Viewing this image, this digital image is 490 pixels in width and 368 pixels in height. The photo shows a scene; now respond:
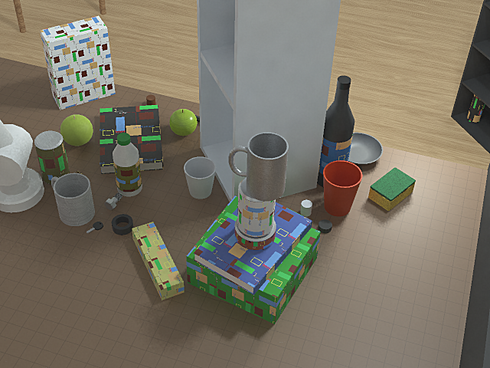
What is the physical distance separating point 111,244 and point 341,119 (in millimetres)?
590

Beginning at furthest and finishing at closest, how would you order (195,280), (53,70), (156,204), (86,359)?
1. (53,70)
2. (156,204)
3. (195,280)
4. (86,359)

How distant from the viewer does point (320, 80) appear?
1.57 metres

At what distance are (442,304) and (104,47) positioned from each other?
106.0 centimetres

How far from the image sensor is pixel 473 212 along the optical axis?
1.77 m

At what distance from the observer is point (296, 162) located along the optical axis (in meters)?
1.72

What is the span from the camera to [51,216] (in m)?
1.72

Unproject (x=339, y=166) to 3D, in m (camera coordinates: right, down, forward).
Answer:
(0.220, -0.040, 1.730)

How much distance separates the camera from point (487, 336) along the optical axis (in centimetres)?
122.0

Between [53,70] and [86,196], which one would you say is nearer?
[86,196]

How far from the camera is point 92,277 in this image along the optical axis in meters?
1.60

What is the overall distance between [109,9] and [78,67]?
5.549ft

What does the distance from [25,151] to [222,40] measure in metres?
0.51

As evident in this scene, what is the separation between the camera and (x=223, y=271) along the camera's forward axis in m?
1.49

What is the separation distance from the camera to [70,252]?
5.409ft

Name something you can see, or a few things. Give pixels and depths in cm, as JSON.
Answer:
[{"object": "mug", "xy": [73, 206], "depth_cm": 165.9}, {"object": "book", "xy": [249, 261], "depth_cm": 149.6}]

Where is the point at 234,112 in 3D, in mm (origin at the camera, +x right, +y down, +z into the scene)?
(-22, -150, 1551)

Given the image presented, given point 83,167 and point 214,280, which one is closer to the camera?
point 214,280
